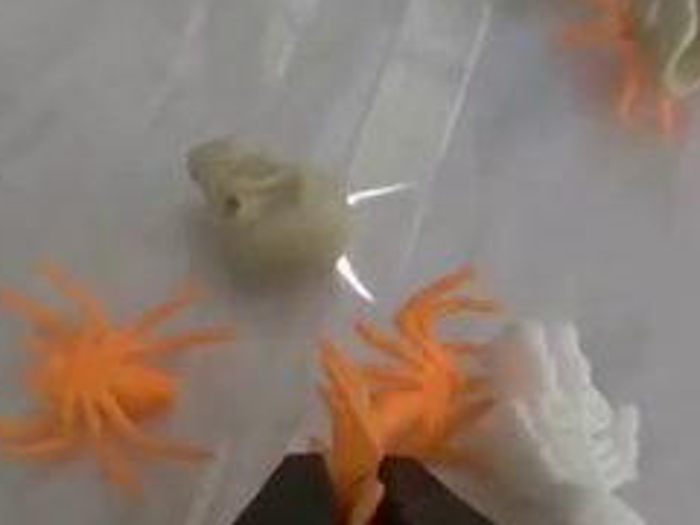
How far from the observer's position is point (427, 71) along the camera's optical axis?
16.2 cm

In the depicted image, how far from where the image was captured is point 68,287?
0.415 feet

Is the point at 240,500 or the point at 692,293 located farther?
the point at 692,293

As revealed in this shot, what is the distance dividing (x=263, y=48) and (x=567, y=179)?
53 mm

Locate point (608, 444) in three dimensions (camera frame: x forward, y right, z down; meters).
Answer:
(0.115, 0.031, 0.022)

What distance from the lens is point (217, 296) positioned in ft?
0.424

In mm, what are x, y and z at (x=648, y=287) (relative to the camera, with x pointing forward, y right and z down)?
(142, 43, 4)

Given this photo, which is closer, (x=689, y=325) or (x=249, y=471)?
(x=249, y=471)

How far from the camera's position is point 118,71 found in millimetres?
151

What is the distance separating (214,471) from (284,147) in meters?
0.054

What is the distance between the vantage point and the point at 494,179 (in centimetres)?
15.0

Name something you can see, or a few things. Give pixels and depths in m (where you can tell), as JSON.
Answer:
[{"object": "tan skull", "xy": [266, 211], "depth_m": 0.127}, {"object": "orange spider", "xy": [360, 479]}]

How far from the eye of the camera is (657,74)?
0.156 meters

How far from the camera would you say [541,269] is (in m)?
0.141

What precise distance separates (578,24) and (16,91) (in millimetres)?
96

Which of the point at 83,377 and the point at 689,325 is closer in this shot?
the point at 83,377

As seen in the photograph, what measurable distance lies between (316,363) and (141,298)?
25 mm

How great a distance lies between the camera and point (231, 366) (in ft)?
0.404
